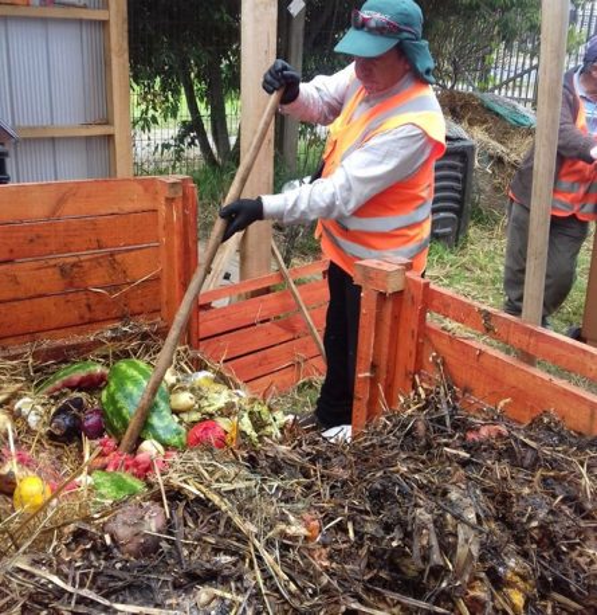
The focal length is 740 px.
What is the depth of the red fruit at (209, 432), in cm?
290.4
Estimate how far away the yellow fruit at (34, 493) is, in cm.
235.7
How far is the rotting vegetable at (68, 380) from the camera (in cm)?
318.6
